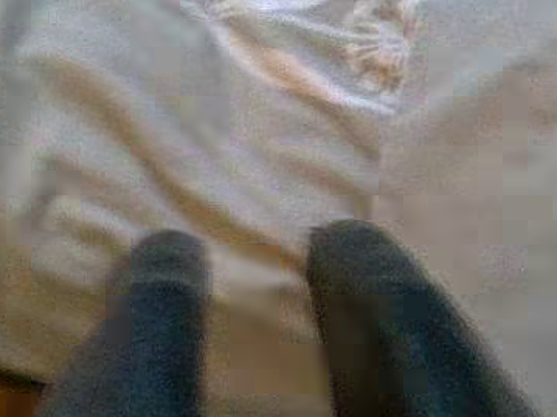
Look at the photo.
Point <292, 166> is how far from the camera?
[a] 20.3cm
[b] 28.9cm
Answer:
b
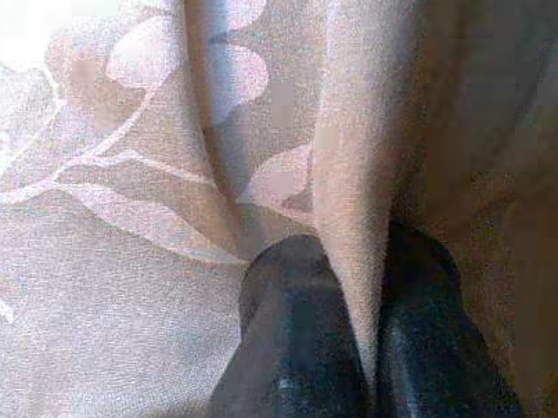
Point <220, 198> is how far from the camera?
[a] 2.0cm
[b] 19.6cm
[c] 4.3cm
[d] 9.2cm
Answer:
d
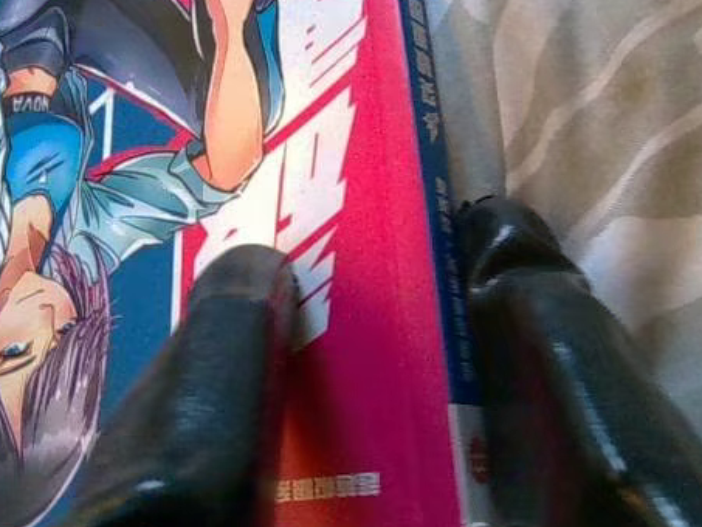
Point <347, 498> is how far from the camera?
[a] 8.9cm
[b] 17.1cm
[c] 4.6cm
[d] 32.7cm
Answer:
a
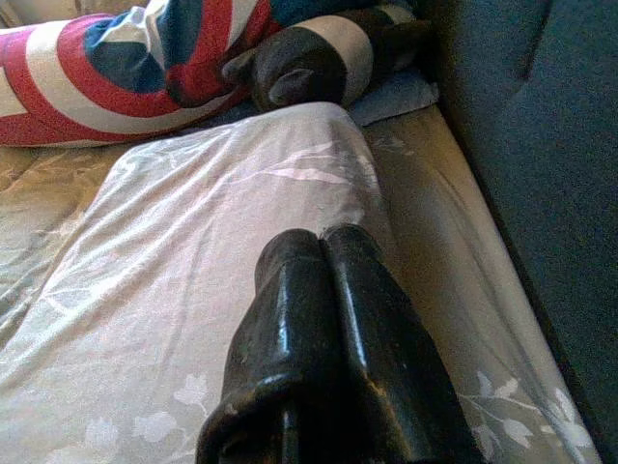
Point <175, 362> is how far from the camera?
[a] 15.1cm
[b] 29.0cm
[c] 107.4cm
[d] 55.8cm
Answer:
b
